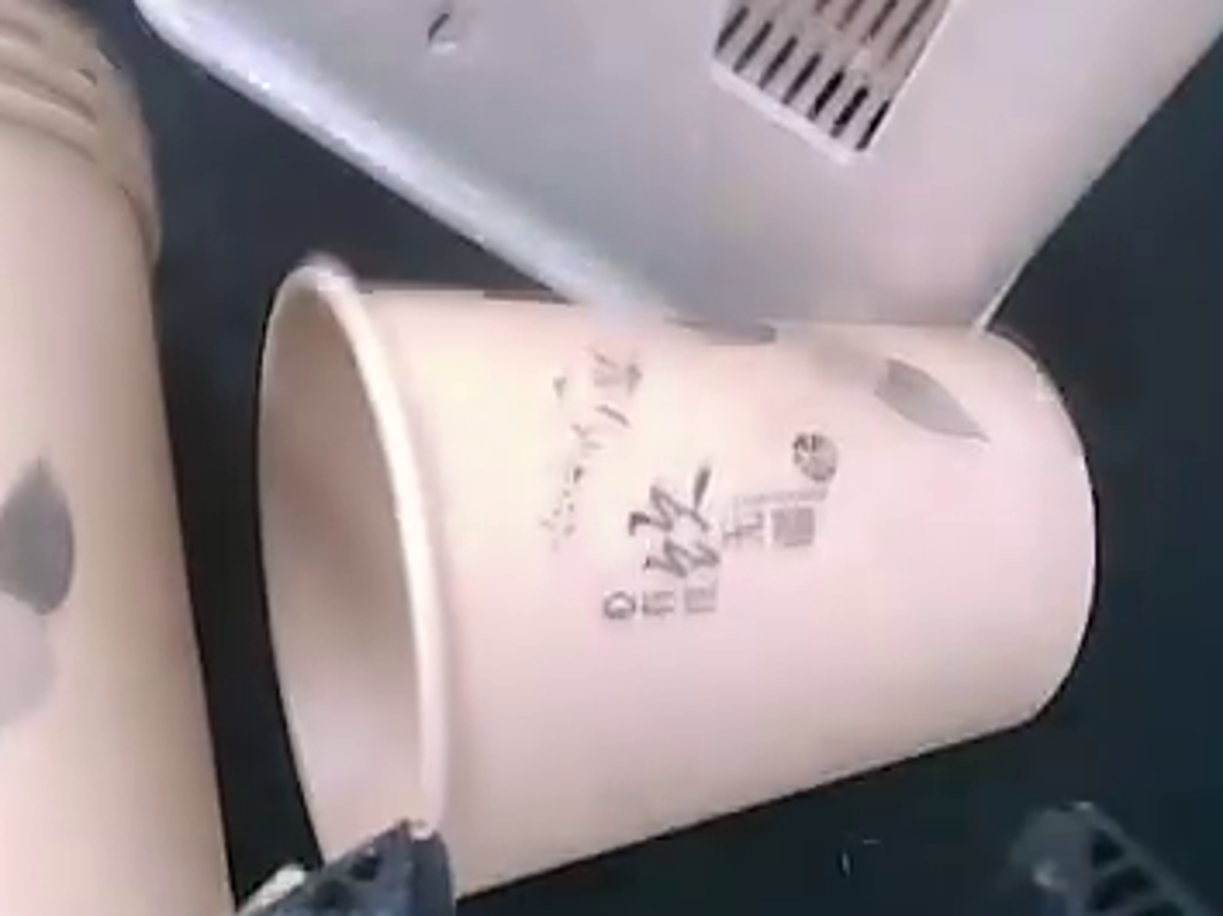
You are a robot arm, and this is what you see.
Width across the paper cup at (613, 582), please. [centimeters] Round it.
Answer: Best guess: 6 centimeters.
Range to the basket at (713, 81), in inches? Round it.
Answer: Maybe 7 inches.
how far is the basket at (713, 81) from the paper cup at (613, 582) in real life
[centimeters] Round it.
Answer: ~7 centimeters
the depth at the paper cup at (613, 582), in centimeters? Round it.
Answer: Its depth is about 15 centimeters.
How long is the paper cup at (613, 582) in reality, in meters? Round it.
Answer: Maybe 0.11 meters.
